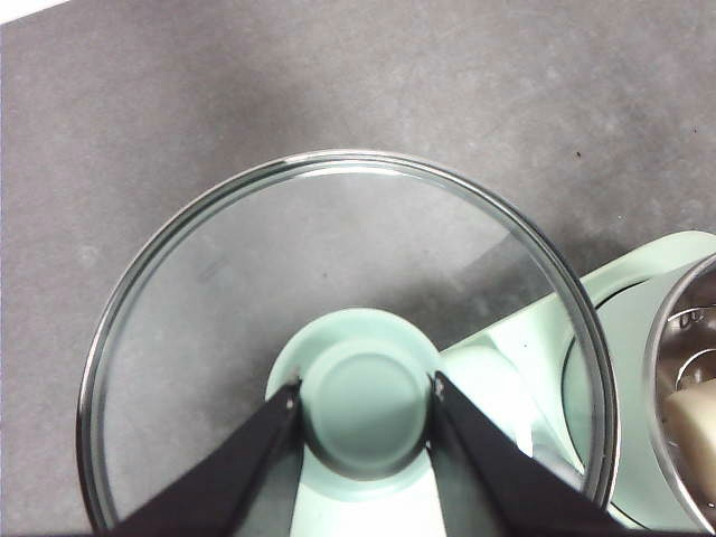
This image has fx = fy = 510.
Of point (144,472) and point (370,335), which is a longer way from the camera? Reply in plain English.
That would be point (144,472).

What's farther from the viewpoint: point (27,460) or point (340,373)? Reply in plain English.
point (27,460)

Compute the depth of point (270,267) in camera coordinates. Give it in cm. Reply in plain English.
The depth is 36.9 cm.

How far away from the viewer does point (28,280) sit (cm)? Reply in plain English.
It's about 35.2 cm away.

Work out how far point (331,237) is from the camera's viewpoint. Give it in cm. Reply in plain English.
I'd say 37.7 cm.

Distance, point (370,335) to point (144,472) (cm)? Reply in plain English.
That's roughly 28.1 cm.

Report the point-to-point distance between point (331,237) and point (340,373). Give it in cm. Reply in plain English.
Looks like 27.1 cm.

